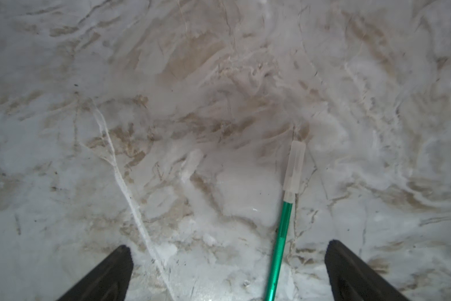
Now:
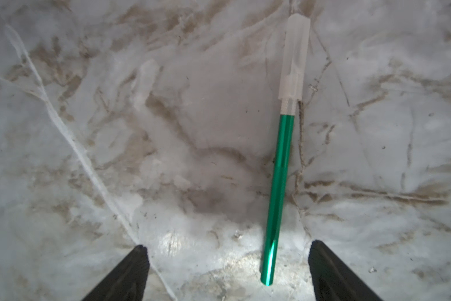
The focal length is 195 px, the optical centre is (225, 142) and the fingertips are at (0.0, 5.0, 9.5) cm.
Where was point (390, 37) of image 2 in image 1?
[353, 159]
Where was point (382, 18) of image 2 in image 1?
[348, 147]
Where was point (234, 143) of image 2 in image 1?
[250, 214]
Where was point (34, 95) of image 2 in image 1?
[106, 160]
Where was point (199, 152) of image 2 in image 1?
[224, 218]
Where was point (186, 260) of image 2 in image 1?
out of view
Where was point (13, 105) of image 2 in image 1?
[87, 165]
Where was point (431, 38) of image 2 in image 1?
[376, 164]
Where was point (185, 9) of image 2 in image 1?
[226, 120]
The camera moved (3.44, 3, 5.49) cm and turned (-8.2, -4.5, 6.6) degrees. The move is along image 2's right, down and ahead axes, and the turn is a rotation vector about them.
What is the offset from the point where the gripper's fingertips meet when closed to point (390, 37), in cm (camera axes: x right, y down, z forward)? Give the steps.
In image 1: (353, 159)
Lens distortion: small, but non-square pixels can throw off triangulation
Depth: about 10.7 cm
Right of the camera: about 9.1 cm
Down from the camera: about -5.4 cm
Offset = (right, down, depth) - fingertips = (9.1, -5.4, 10.7) - (0.0, 5.0, 9.5) = (9.1, -10.4, 1.2) cm
Between the fingers? no
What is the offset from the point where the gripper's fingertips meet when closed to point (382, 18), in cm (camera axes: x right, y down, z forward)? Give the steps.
In image 1: (348, 147)
Lens distortion: small, but non-square pixels can throw off triangulation
Depth: about 10.6 cm
Right of the camera: about 8.5 cm
Down from the camera: about -6.3 cm
Offset = (right, down, depth) - fingertips = (8.5, -6.3, 10.6) - (0.0, 5.0, 9.5) = (8.5, -11.3, 1.1) cm
Between the fingers? no
